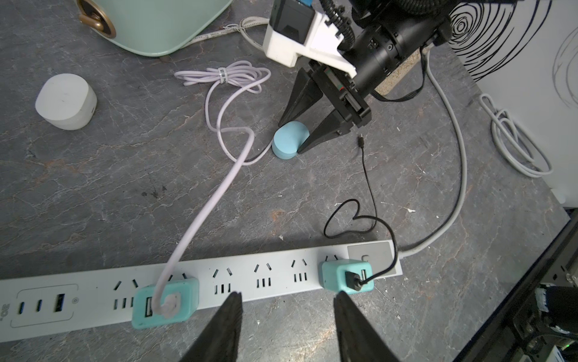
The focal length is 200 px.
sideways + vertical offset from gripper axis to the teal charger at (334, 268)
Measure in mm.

46mm right, then 74mm down

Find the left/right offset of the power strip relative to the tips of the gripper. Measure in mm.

199mm left

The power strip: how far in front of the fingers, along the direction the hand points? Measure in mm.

45mm

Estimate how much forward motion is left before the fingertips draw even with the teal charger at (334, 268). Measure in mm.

82mm

